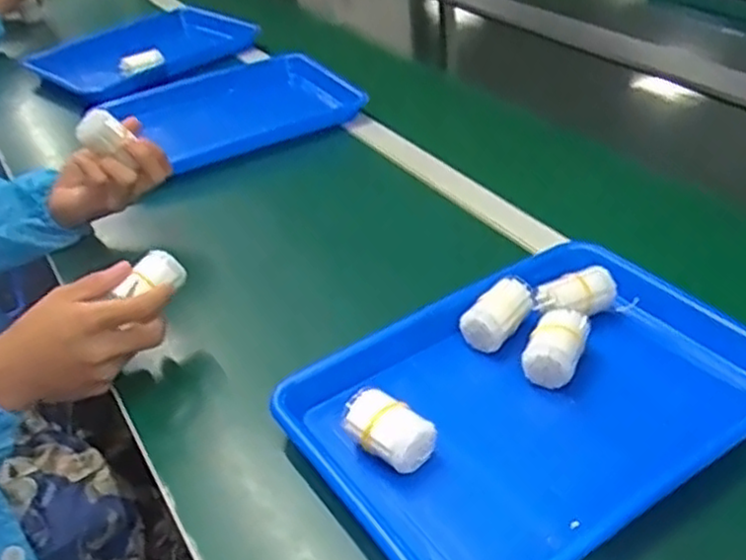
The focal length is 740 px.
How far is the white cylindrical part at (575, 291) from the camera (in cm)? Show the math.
Edge pixels: (536, 308), (615, 283)
Physical size ≈ 6.9 cm
Size in the image = √((615 − 536)² + (308 − 283)²) = 83 px
Depth = focal length × physical size ÷ size in the image = 740 × 6.9 ÷ 83 = 61.5 cm
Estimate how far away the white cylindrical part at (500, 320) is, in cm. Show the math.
Edge pixels: (526, 284), (468, 344)
Physical size ≈ 6.9 cm
Size in the image = √((526 − 468)² + (344 − 284)²) = 83 px
Depth = focal length × physical size ÷ size in the image = 740 × 6.9 ÷ 83 = 61.5 cm
